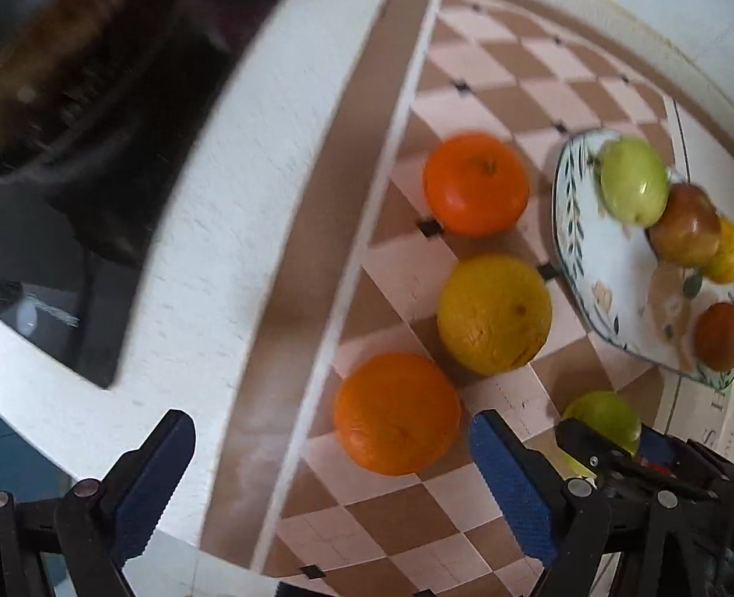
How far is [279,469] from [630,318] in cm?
25.4

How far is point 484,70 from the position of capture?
228 mm

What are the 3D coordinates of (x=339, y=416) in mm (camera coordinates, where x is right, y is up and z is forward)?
(-13, -56, 162)

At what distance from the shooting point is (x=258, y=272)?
206 mm

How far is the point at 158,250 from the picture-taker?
0.206m

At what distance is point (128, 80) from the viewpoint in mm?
167

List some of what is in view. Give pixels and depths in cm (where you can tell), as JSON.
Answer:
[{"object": "plate", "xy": [613, 276], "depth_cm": 20.5}, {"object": "black cooktop", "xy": [107, 242], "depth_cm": 20.1}, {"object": "orange", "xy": [395, 413], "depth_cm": 15.4}, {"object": "black pan", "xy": [37, 49]}, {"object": "yellow fruit", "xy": [494, 311], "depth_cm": 15.0}]

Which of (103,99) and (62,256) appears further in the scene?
(62,256)

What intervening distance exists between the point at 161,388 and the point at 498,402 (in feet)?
0.698

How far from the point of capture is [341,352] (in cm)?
20.3

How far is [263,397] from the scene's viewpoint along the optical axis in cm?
19.8

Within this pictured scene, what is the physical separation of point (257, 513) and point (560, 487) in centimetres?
19.0

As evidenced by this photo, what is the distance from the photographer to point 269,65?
22.3 centimetres

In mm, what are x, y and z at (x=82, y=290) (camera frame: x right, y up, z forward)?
(-203, 8, 197)

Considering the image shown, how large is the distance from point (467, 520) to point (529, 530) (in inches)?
6.04

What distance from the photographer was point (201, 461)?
192 mm
